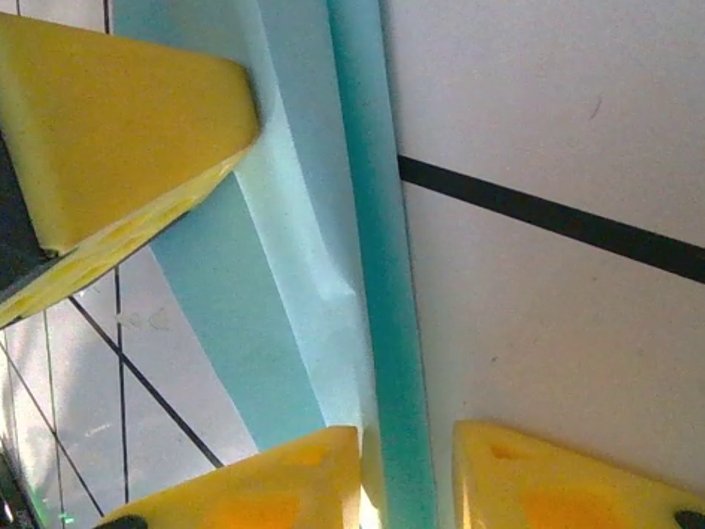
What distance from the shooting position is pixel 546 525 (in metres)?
0.071

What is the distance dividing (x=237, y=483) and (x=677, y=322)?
2.21 inches

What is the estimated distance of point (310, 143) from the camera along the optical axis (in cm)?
10.1

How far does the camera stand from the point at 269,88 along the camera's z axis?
103 millimetres

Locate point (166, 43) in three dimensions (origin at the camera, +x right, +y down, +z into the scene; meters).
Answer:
(-0.048, -0.057, 0.152)

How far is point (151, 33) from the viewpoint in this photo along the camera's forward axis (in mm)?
158

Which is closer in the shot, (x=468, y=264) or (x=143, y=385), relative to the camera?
(x=468, y=264)

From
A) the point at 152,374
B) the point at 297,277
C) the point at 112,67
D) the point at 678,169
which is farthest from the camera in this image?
the point at 152,374

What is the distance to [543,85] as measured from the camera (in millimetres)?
74

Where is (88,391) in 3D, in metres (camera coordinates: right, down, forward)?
(-0.115, 0.055, 0.266)

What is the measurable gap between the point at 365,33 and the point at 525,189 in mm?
39

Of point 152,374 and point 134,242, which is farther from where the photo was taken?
point 152,374

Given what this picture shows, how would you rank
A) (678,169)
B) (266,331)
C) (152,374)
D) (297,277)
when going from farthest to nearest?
(152,374) > (266,331) > (297,277) > (678,169)

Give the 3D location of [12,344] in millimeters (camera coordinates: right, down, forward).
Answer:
(-212, 50, 383)

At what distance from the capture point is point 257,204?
118 mm

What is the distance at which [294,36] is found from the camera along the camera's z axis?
0.099m

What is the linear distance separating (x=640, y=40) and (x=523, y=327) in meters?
0.041

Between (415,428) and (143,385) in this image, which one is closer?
(415,428)

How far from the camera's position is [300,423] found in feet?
0.436

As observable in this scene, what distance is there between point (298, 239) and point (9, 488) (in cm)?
44.9

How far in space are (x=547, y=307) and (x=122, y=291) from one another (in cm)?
16.8

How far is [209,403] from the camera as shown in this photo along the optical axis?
6.74 inches
